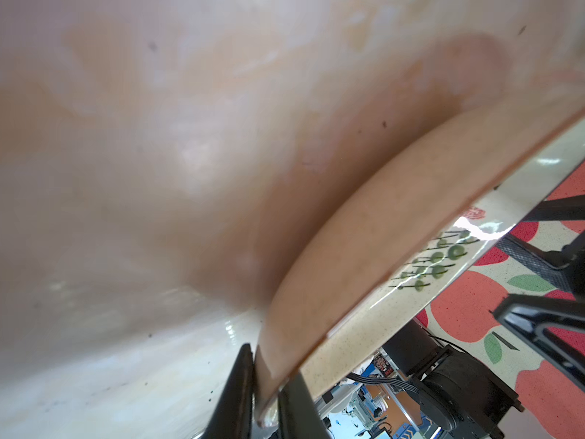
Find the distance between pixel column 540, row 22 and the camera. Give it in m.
about 0.097 m
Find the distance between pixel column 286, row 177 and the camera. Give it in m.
about 0.067 m
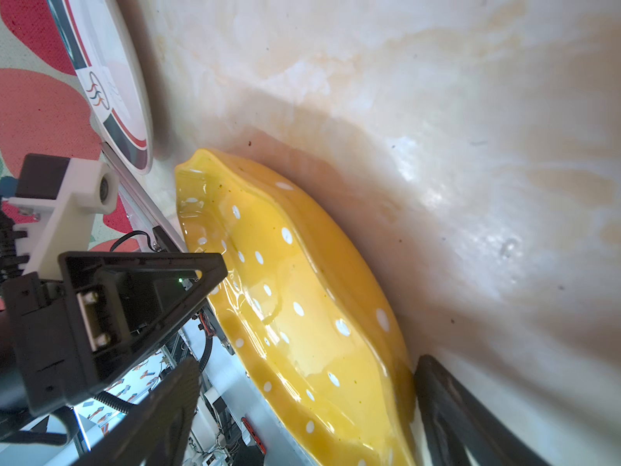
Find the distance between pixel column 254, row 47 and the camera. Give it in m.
about 0.102 m
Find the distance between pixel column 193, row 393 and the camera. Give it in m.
about 0.093 m
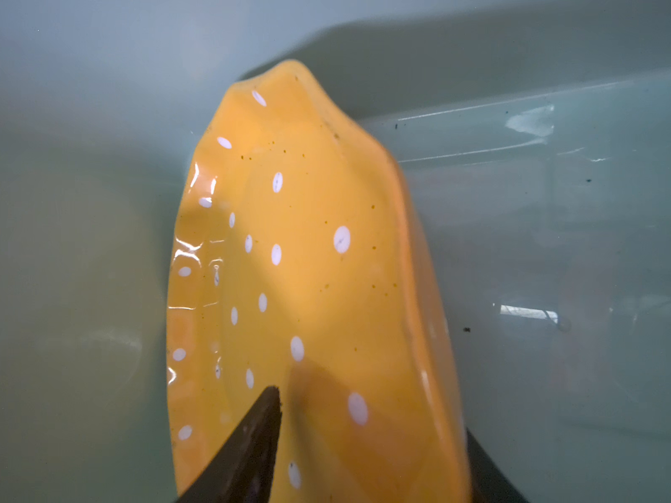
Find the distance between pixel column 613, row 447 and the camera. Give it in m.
about 0.120 m
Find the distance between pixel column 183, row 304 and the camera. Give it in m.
about 0.178 m
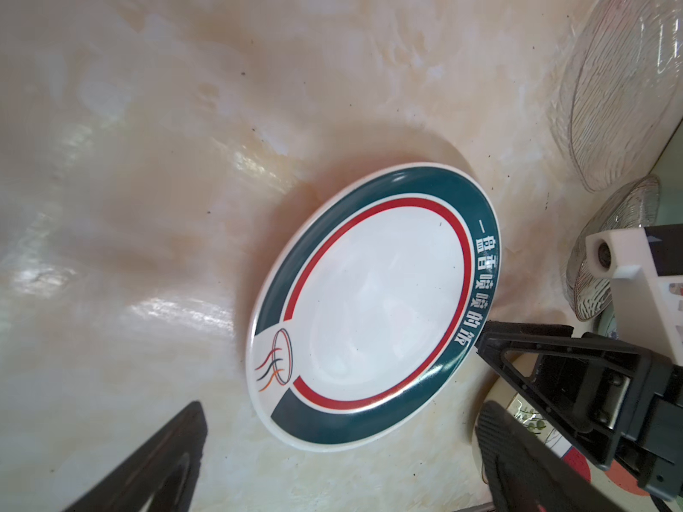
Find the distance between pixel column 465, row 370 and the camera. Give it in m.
about 0.275 m
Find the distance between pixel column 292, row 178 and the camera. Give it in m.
about 0.133 m
